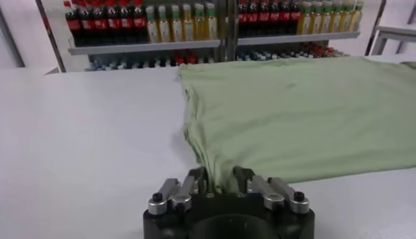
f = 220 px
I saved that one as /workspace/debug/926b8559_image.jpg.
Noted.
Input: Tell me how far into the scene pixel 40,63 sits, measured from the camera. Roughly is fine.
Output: 1.9 m
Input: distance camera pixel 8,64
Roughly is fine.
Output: 1.8 m
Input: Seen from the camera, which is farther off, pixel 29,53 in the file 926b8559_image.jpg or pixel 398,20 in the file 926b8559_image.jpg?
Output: Pixel 398,20 in the file 926b8559_image.jpg
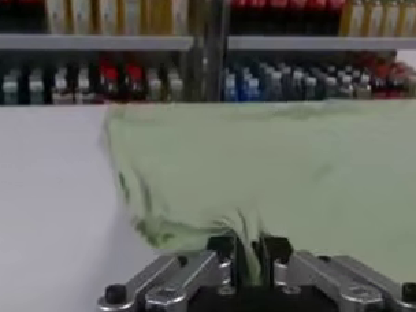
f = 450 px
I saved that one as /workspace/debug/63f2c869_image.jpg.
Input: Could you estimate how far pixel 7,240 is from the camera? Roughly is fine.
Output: 0.4 m
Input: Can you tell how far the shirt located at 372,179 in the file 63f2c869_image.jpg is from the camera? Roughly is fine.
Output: 0.5 m
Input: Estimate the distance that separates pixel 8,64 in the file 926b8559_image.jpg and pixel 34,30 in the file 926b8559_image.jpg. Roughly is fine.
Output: 0.4 m
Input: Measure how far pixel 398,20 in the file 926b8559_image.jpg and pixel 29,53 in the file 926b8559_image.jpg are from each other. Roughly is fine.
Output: 3.6 m
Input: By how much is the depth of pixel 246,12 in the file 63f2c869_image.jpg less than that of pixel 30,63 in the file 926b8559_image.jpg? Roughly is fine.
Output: 0.5 m
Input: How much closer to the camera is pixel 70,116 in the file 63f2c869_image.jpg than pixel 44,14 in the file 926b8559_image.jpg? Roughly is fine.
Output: 0.5 m
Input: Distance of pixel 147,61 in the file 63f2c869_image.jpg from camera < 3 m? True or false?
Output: True
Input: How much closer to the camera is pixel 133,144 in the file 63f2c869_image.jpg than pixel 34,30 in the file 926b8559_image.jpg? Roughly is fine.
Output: 1.3 m
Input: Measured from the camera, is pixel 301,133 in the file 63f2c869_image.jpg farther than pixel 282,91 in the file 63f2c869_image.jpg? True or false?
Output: False
